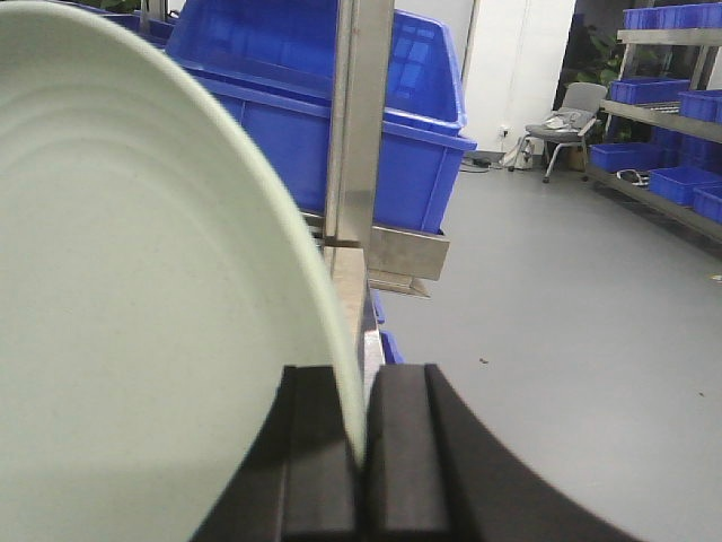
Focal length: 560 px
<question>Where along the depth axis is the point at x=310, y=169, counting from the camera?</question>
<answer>From where the picture was taken, the point at x=310, y=169 is about 787 mm away.</answer>
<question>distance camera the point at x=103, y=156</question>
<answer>Seen from the camera, the point at x=103, y=156 lies at a depth of 151 mm.</answer>
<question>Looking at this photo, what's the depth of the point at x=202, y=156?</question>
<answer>The point at x=202, y=156 appears at a camera distance of 131 mm.</answer>
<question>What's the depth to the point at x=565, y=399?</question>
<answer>Relative to the camera, the point at x=565, y=399 sits at a depth of 1616 mm.</answer>
